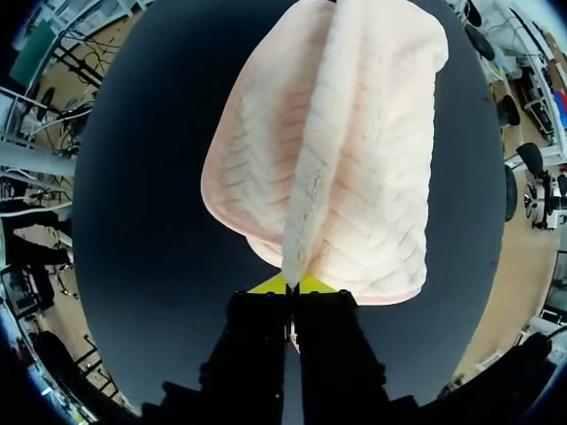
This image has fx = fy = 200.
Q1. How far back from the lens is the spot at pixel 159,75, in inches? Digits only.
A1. 7.2

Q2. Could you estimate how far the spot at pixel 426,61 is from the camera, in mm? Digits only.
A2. 151

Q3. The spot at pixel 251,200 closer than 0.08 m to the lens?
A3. no

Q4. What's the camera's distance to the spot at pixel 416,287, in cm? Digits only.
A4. 16.7

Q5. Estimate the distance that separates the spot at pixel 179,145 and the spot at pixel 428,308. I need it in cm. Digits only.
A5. 34.7

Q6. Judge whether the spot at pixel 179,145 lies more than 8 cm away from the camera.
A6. yes

